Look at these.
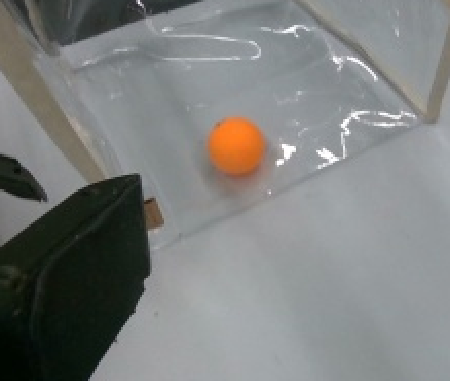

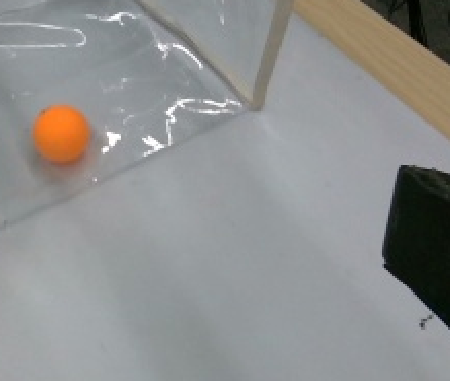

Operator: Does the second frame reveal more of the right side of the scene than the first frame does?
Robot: Yes
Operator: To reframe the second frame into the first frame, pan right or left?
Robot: Left
